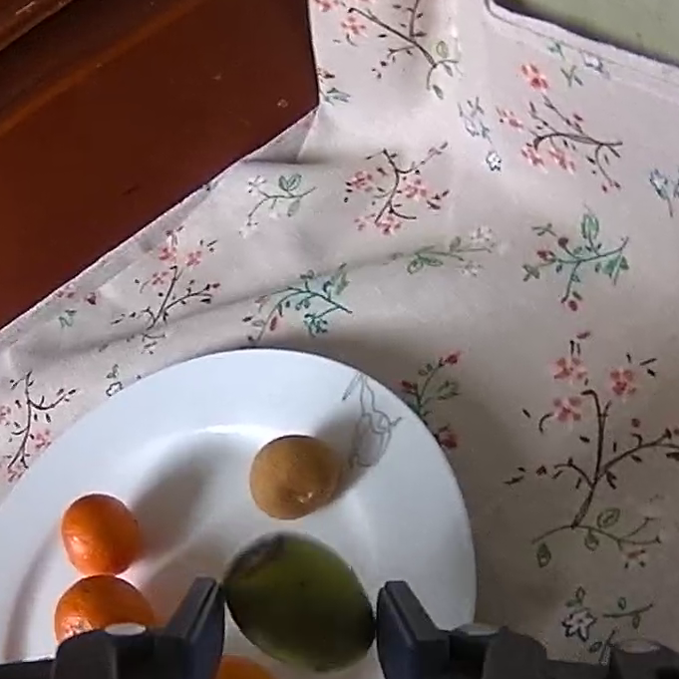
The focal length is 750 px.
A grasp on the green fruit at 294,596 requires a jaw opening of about 3 centimeters.
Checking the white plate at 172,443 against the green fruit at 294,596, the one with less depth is the green fruit.
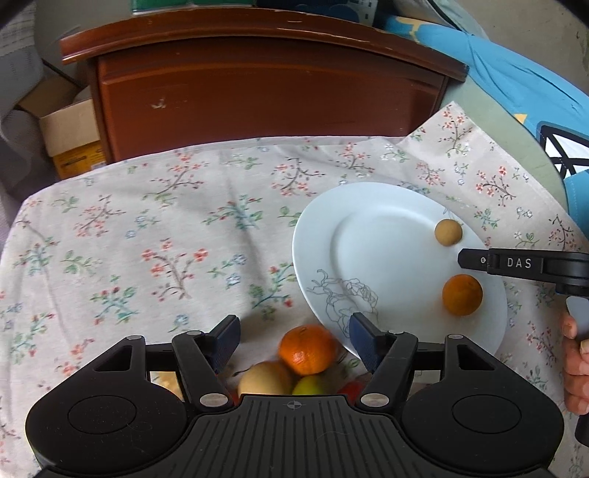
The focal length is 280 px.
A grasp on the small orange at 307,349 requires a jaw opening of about 3 centimeters.
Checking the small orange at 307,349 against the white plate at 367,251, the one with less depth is the small orange.
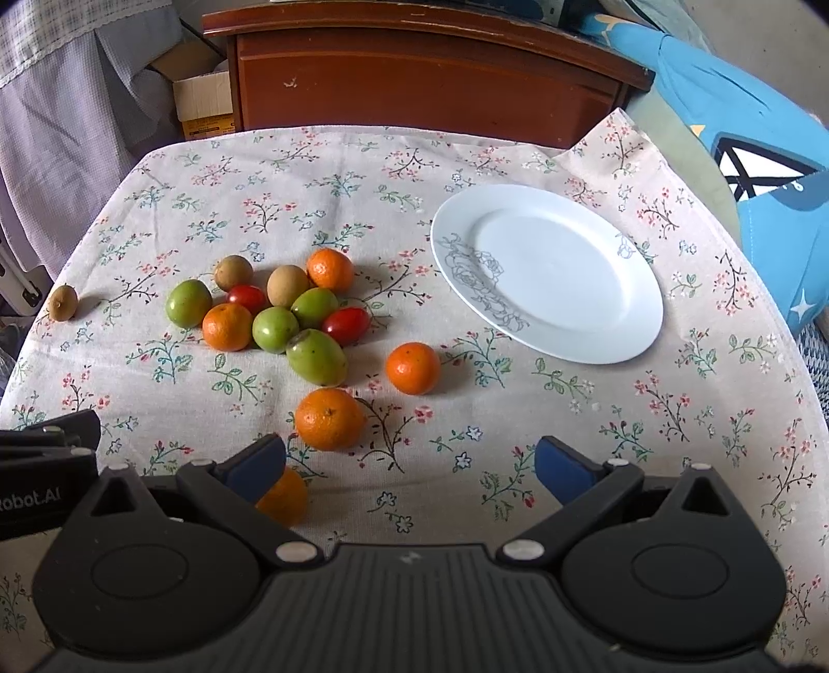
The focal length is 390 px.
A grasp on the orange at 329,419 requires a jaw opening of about 4 centimeters.
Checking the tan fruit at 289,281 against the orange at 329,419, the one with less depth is the orange.
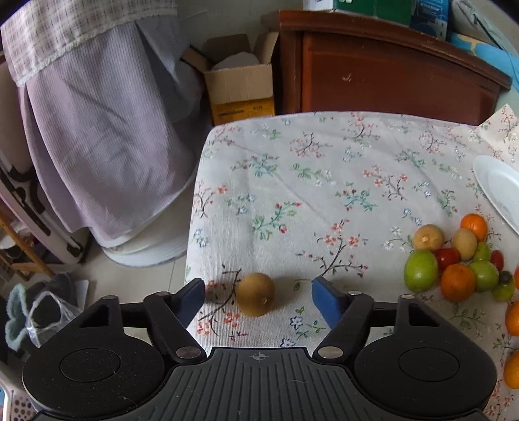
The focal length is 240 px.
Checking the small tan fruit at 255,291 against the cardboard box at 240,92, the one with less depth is the small tan fruit.
